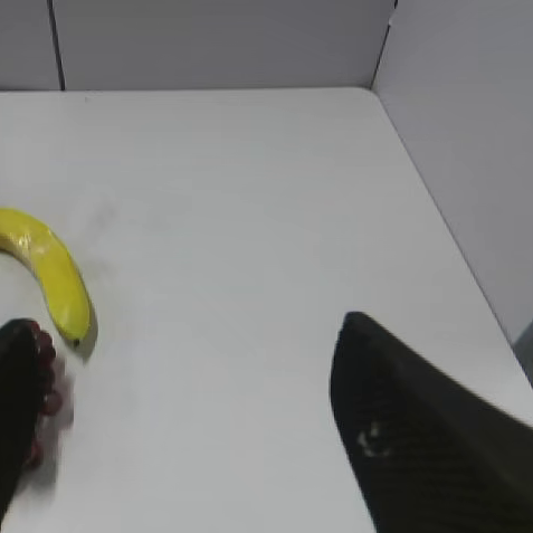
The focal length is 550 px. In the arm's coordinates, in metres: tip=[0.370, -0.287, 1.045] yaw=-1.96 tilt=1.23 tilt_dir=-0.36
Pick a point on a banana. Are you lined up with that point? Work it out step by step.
Banana: pixel (36, 265)
Where the gripper would land if lowered straight down: below the image
Gap right in the image ~ -0.146 m
Gap up in the image ~ 0.266 m
Image right, in the arm's axes = (cos(yaw), sin(yaw)) = (cos(-1.96), sin(-1.96)) = (-0.379, -0.925)
Image up, in the arm's axes = (-sin(yaw), cos(yaw)) = (0.925, -0.379)
Move = gap right * image right + gap up * image up = -0.146 * (-0.379, -0.925) + 0.266 * (0.925, -0.379) = (0.301, 0.034) m
Target = tip + move = (0.370, -0.287) + (0.301, 0.034) = (0.671, -0.253) m
Distance to move = sqrt(0.301**2 + 0.034**2) = 0.303 m
Lined up (within 0.02 m)? 0.303 >= 0.02, so no
